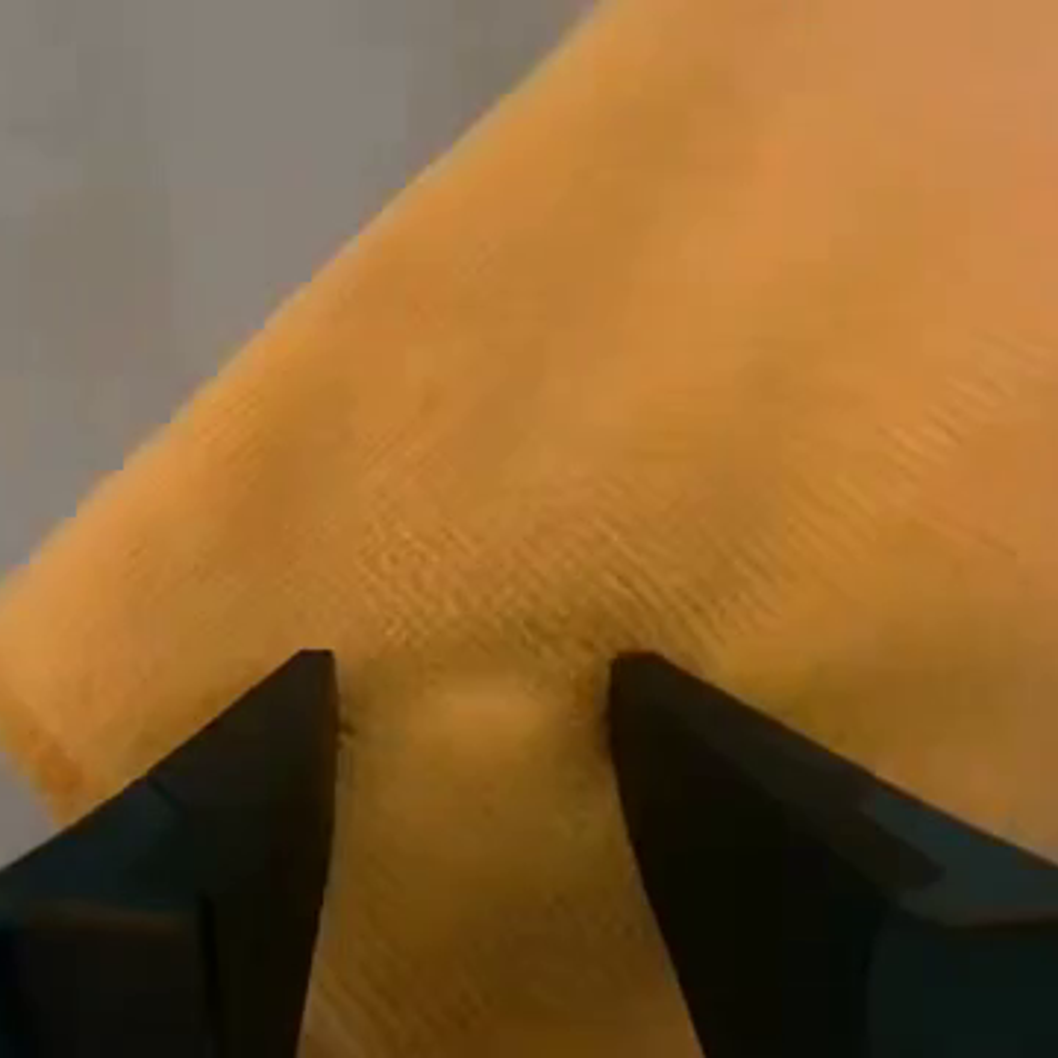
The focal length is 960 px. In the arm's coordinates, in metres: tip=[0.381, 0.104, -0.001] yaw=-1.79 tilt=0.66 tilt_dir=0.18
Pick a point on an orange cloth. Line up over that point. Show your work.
Orange cloth: pixel (806, 380)
Spot straight below the gripper: (507, 694)
Error right in the picture ≈ 0.036 m
Error up in the picture ≈ 0.037 m
Picture right, in the arm's axes = (cos(yaw), sin(yaw)) = (cos(-1.79), sin(-1.79)) = (-0.217, -0.976)
Picture up, in the arm's axes = (-sin(yaw), cos(yaw)) = (0.976, -0.217)
Move = error right × picture right + error up × picture up = 0.036 × (-0.217, -0.976) + 0.037 × (0.976, -0.217) = (0.028, -0.043) m
New position = tip + move = (0.381, 0.104) + (0.028, -0.043) = (0.409, 0.061) m
Length of the move = √(0.028² + (-0.043)²) = 0.051 m
Lined up already (within 0.02 m)? 0.051 ≥ 0.02, so no
